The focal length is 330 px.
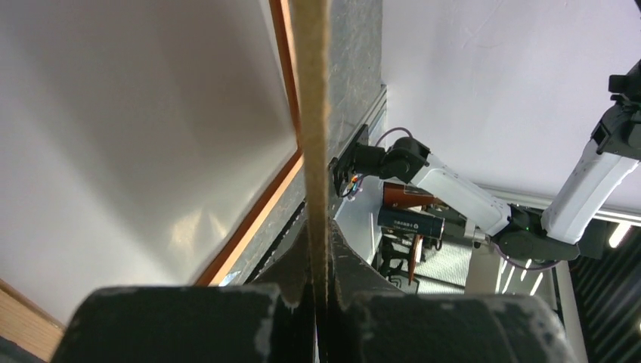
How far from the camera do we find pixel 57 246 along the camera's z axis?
191mm

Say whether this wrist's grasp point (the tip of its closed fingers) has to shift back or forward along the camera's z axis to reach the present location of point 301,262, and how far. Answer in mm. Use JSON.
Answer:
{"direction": "back", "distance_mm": 58}

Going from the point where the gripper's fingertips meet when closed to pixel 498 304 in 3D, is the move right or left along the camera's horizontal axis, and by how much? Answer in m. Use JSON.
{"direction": "right", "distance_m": 0.020}

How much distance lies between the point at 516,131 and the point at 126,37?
88.3cm

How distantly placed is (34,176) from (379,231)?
107.9 cm

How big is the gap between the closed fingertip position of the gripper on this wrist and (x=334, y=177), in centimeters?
47.8

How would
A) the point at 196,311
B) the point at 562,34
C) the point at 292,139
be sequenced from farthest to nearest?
the point at 562,34, the point at 292,139, the point at 196,311

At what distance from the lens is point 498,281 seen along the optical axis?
1.011m

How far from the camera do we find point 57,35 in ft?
0.570

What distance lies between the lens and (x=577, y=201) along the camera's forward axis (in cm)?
55.7

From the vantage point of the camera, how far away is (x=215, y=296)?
33mm

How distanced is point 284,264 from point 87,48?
188 millimetres

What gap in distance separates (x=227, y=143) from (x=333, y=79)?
0.281 meters

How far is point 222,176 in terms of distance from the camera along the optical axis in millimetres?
320

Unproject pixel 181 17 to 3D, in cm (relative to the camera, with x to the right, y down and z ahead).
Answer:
(-10.8, -12.3, 24.3)

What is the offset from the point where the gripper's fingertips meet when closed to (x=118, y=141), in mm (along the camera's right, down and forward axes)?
(-135, -46, 66)

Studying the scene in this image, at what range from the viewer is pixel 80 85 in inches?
7.39

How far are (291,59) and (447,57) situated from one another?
561 mm

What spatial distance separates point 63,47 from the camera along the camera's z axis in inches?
6.97

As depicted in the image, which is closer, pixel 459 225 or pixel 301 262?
pixel 301 262

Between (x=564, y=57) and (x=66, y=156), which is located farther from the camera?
(x=564, y=57)

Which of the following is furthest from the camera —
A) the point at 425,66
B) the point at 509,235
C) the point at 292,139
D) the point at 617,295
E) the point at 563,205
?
the point at 617,295

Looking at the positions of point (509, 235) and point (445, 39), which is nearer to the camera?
point (509, 235)

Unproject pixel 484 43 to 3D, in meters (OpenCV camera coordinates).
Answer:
(0.367, -0.322, 0.751)

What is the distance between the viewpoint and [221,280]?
0.323 m

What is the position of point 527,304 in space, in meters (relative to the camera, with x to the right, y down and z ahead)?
(0.020, 0.012, 0.033)

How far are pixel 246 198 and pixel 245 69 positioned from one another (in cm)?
13.5
